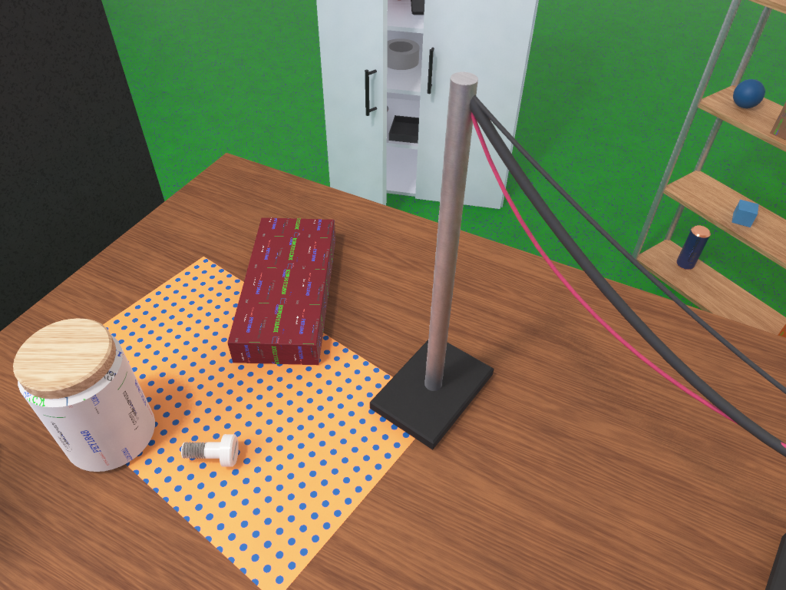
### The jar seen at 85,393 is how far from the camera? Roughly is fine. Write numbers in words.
fifty-two centimetres

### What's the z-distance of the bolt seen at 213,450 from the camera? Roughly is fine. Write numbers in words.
fifty-nine centimetres

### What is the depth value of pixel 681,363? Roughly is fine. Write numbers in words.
forty-three centimetres

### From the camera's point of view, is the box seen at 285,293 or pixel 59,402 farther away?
the box seen at 285,293

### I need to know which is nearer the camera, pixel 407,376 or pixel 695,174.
pixel 407,376

